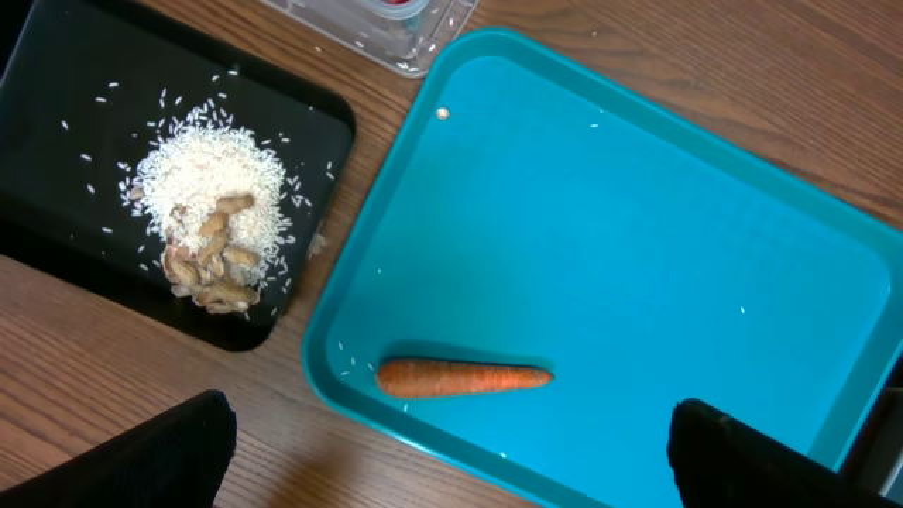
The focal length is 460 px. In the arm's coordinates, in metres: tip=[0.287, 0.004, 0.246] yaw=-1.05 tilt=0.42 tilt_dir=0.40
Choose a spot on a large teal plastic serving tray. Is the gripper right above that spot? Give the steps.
Large teal plastic serving tray: at (582, 244)
Where the gripper would land: (433, 287)
Gap right in the picture ≈ 0.111 m
Gap up in the picture ≈ 0.033 m
Picture right, in the arm's axes = (cos(yaw), sin(yaw)) = (cos(-1.05), sin(-1.05)) = (0.498, -0.867)
Picture up, in the arm's axes = (-sin(yaw), cos(yaw)) = (0.867, 0.498)
Move = gap right * picture right + gap up * picture up = 0.111 * (0.498, -0.867) + 0.033 * (0.867, 0.498) = (0.084, -0.080) m
Goal = tip + move = (0.287, 0.004) + (0.084, -0.080) = (0.371, -0.076) m
Distance to move = sqrt(0.084^2 + (-0.080)^2) = 0.116 m
Lined up (within 0.02 m)? 0.116 >= 0.02, so no
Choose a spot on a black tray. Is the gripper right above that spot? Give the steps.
Black tray: at (95, 43)
Where the gripper would land: (433, 287)
Gap right in the picture ≈ -0.244 m
Gap up in the picture ≈ 0.175 m
Picture right, in the arm's axes = (cos(yaw), sin(yaw)) = (cos(-1.05), sin(-1.05)) = (0.498, -0.867)
Picture up, in the arm's axes = (-sin(yaw), cos(yaw)) = (0.867, 0.498)
Move = gap right * picture right + gap up * picture up = -0.244 * (0.498, -0.867) + 0.175 * (0.867, 0.498) = (0.030, 0.299) m
Goal = tip + move = (0.287, 0.004) + (0.030, 0.299) = (0.317, 0.303) m
Distance to move = sqrt(0.030^2 + 0.299^2) = 0.301 m
Lined up (within 0.02 m)? 0.301 >= 0.02, so no
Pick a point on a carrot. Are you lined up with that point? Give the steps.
Carrot: at (412, 378)
Where the gripper would land: (433, 287)
Gap right in the picture ≈ -0.014 m
Gap up in the picture ≈ -0.063 m
Picture right, in the arm's axes = (cos(yaw), sin(yaw)) = (cos(-1.05), sin(-1.05)) = (0.498, -0.867)
Picture up, in the arm's axes = (-sin(yaw), cos(yaw)) = (0.867, 0.498)
Move = gap right * picture right + gap up * picture up = -0.014 * (0.498, -0.867) + (-0.063) * (0.867, 0.498) = (-0.062, -0.019) m
Goal = tip + move = (0.287, 0.004) + (-0.062, -0.019) = (0.225, -0.015) m
Distance to move = sqrt((-0.062)^2 + (-0.019)^2) = 0.065 m
Lined up (within 0.02 m)? 0.065 >= 0.02, so no
